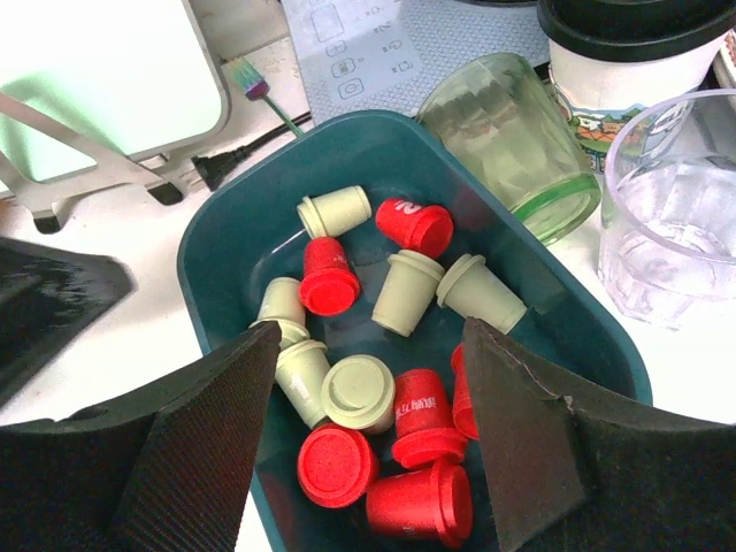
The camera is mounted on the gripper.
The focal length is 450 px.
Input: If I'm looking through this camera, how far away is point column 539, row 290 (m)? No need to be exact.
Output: 0.22 m.
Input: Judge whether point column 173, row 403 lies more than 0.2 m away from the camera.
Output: no
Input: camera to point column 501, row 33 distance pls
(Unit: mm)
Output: Roughly 298 mm.
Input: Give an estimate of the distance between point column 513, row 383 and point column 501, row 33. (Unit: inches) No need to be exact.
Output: I get 11 in.
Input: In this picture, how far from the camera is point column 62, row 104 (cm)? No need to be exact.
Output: Roughly 34 cm from the viewpoint.
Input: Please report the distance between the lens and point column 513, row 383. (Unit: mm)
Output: The depth is 97 mm.
